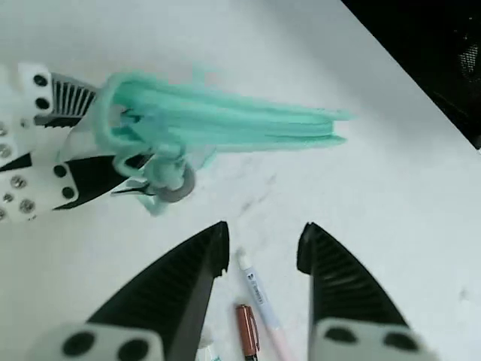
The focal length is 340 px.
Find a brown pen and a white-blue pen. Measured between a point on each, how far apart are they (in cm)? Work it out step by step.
Brown pen: at (247, 327), depth: about 32.6 cm
White-blue pen: at (255, 289), depth: about 34.5 cm
Offset across the image: about 3.2 cm
Depth offset = 34.5 - 32.6 = 1.9 cm
Straight-line distance = sqrt(offset across the image^2 + depth offset^2) = sqrt(3.2^2 + 1.9^2) = 3.7 cm
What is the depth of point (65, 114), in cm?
17.6
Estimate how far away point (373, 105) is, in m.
0.456
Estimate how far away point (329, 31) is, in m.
0.467
